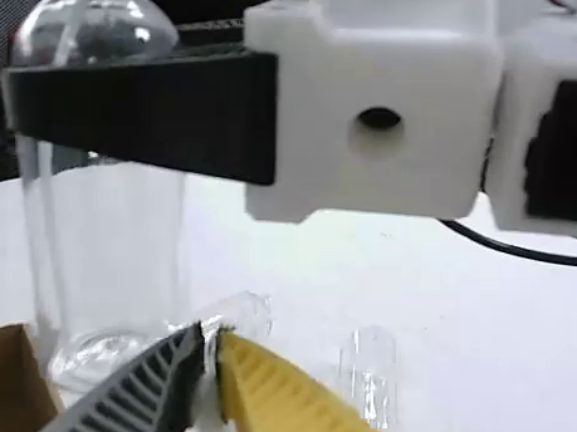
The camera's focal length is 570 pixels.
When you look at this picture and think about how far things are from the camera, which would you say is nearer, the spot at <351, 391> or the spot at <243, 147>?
spot at <243, 147>

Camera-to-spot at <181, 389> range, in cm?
10.8

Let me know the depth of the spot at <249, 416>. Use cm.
10.3

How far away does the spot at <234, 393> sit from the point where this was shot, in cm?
11.4

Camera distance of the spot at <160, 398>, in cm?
9.8

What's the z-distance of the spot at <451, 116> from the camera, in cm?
8.5

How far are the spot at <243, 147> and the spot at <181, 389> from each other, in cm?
4.9

